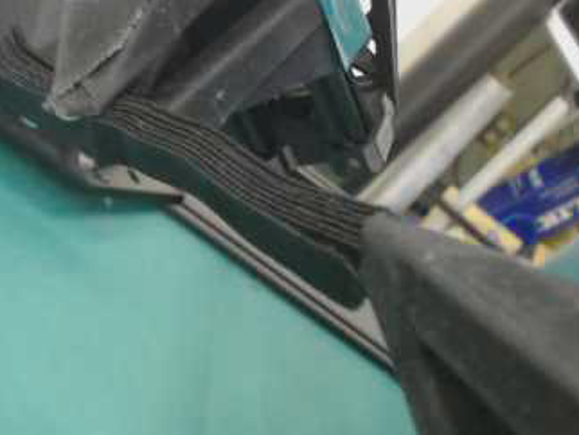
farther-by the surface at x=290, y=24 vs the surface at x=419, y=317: 11 cm
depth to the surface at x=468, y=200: 282 cm
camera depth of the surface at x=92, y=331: 56 cm
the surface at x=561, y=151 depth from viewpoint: 283 cm
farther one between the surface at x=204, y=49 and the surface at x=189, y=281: the surface at x=189, y=281
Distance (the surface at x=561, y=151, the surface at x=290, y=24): 267 cm
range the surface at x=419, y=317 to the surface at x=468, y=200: 271 cm
